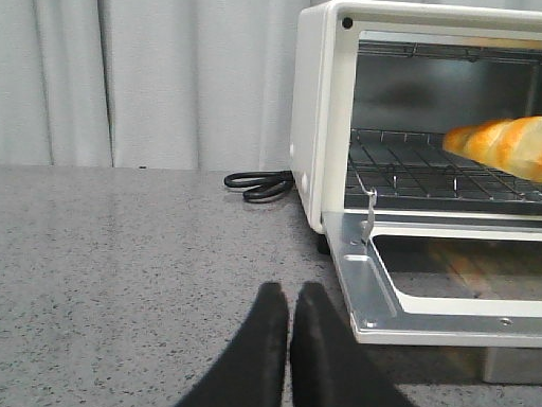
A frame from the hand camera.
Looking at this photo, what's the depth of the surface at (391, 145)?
Depth: 63.9 cm.

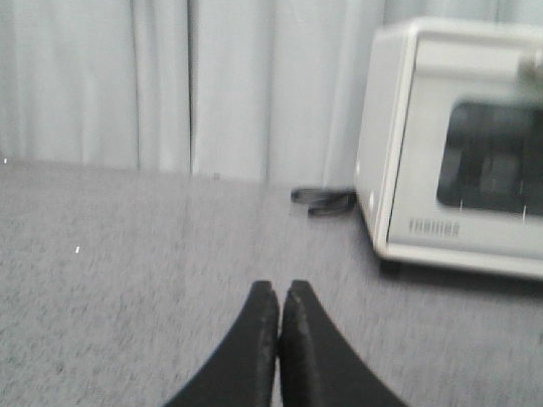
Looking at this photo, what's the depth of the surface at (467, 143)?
Depth: 38.2 cm.

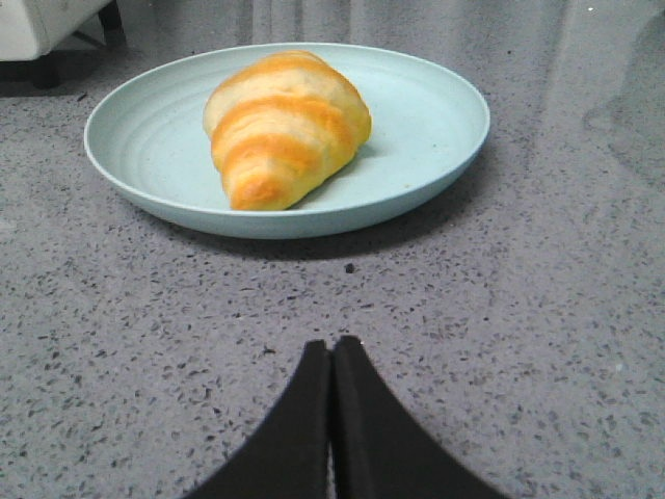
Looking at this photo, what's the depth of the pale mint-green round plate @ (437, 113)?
Depth: 29.7 cm.

